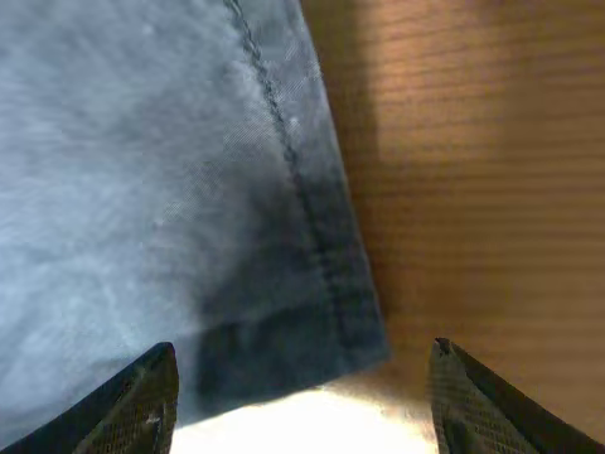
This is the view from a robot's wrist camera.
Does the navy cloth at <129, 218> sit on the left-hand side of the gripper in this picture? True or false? true
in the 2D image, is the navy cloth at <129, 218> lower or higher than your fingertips higher
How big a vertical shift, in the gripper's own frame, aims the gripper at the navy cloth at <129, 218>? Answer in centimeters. up by 2.3 cm
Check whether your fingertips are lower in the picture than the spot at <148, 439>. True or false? false
